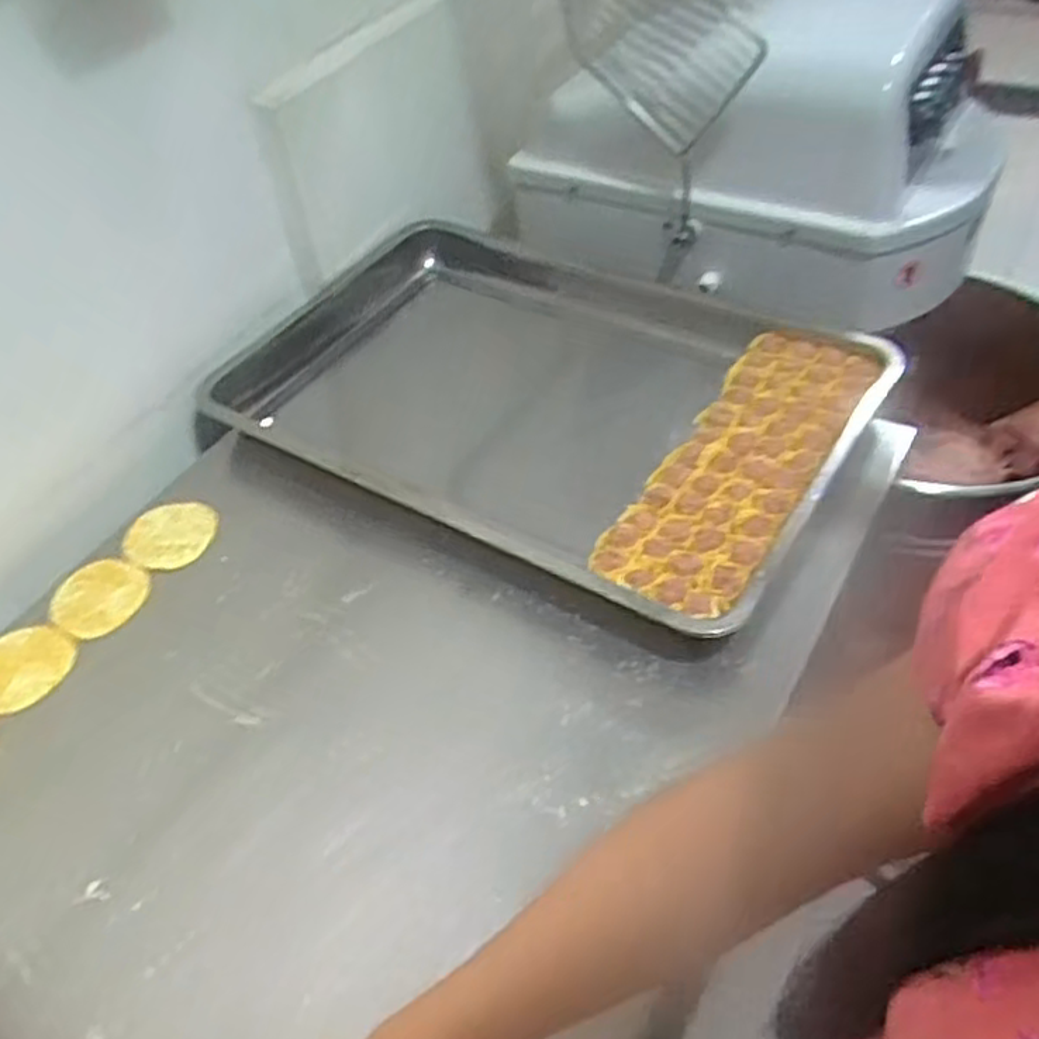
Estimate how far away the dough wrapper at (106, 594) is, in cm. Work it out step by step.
Endpoints: (64, 632), (133, 564)
True size ≈ 8.6 cm
Size in pixels = √((133 − 64)² + (632 − 564)²) = 97 px
Focal length ≈ 920 px
Distance from the camera = focal length × true size / size in pixels = 920 × 8.6 / 97 = 81.6 cm
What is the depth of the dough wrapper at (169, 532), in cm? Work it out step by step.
Endpoints: (124, 536), (215, 536)
True size ≈ 8.6 cm
Size in pixels = 215 − 124 = 91 px
Distance from the camera = focal length × true size / size in pixels = 920 × 8.6 / 91 = 86.9 cm
